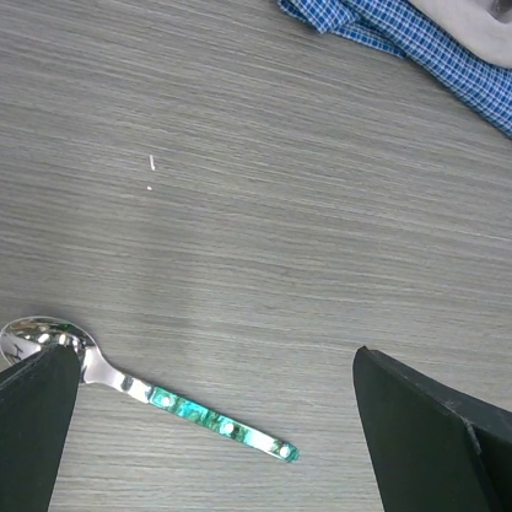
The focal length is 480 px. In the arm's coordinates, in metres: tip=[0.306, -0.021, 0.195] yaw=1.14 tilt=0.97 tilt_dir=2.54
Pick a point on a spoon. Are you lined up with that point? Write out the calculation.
Spoon: at (146, 393)
Going straight down, the gripper lands at: (152, 343)
Offset right in the picture ≈ -0.004 m
Offset up in the picture ≈ -0.033 m
Picture right, in the arm's axes = (cos(yaw), sin(yaw)) = (cos(1.14), sin(1.14)) = (0.418, 0.909)
Picture up, in the arm's axes = (-sin(yaw), cos(yaw)) = (-0.909, 0.418)
Move = offset right × picture right + offset up × picture up = -0.004 × (0.418, 0.909) + (-0.033) × (-0.909, 0.418) = (0.028, -0.017) m
Goal = tip + move = (0.306, -0.021) + (0.028, -0.017) = (0.334, -0.038) m
Distance to move = √(0.028² + (-0.017)²) = 0.033 m
Lined up (within 0.02 m)? 0.033 ≥ 0.02, so no
